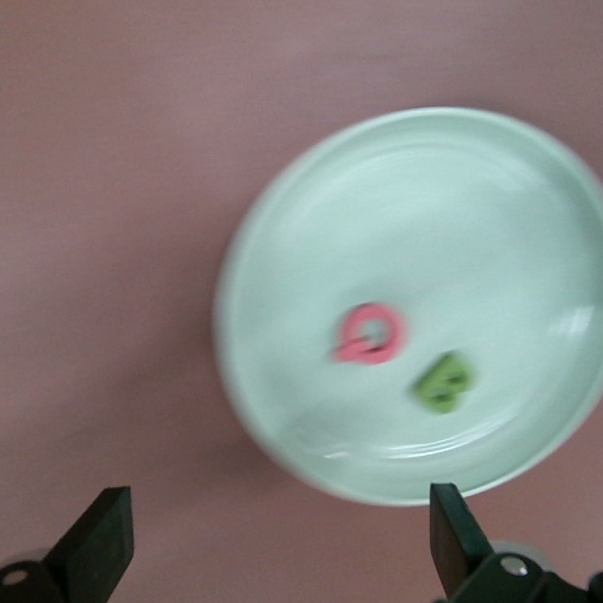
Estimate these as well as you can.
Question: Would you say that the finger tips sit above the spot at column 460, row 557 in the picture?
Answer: Yes.

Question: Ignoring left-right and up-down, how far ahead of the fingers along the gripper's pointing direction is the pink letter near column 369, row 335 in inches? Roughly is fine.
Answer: 4 inches.

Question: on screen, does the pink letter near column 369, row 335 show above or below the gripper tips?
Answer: Above.

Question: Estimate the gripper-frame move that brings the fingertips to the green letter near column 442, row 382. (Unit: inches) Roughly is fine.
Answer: Right 3 inches / up 0 inches / forward 4 inches.

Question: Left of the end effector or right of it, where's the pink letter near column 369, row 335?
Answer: Right.

